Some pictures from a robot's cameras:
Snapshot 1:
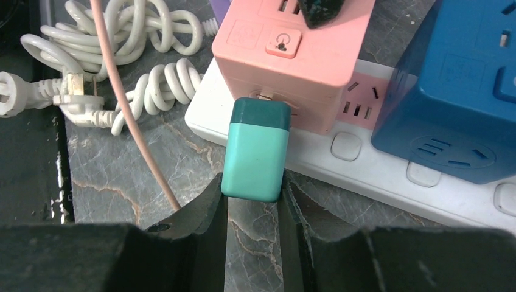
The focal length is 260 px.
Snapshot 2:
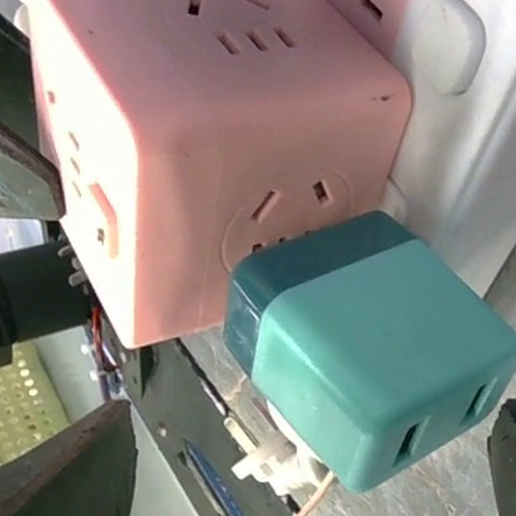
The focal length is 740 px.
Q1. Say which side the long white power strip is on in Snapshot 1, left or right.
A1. right

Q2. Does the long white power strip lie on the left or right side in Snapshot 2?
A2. right

